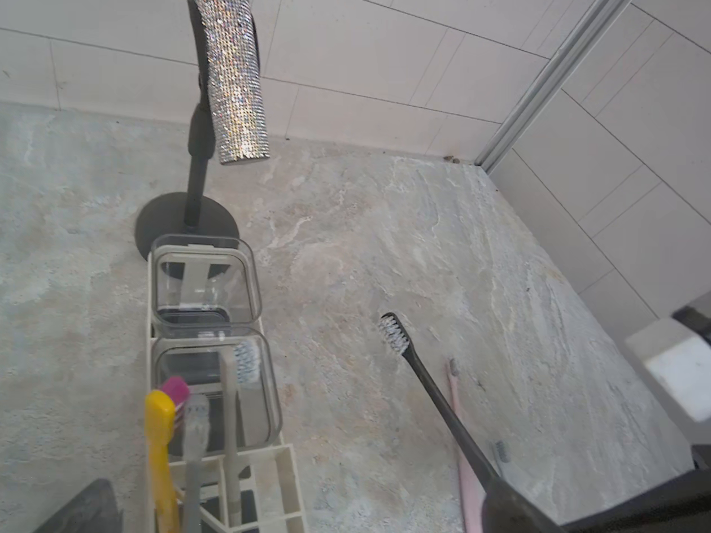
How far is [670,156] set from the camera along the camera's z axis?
2.044ft

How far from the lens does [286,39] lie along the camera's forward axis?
0.515m

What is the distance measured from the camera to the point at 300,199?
1.714 ft

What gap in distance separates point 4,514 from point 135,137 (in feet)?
1.302

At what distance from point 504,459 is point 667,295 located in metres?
0.397

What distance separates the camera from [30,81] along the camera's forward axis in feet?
1.371

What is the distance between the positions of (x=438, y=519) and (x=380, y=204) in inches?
15.40

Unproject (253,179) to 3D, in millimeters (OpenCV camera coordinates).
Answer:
(-143, -111, 507)

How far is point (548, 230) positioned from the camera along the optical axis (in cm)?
76.7

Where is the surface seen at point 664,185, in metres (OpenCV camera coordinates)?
(0.441, -0.109, 0.628)

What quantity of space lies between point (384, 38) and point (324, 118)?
13.7 centimetres

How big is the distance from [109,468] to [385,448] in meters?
0.235

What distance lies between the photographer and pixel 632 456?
50.0cm

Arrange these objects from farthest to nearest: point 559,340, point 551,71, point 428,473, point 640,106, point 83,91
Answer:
point 551,71
point 640,106
point 559,340
point 83,91
point 428,473

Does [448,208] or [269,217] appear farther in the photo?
[448,208]

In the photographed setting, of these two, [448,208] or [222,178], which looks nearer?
[222,178]

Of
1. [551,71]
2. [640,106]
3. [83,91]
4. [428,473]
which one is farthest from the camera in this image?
[551,71]

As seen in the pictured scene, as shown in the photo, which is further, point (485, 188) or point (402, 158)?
point (485, 188)

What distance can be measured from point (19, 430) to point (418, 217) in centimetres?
53.7

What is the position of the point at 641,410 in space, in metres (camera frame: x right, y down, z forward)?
(0.373, 0.180, 0.561)

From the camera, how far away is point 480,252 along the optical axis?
2.063 feet

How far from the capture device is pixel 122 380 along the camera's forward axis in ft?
0.948

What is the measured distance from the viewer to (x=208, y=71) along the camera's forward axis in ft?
0.823
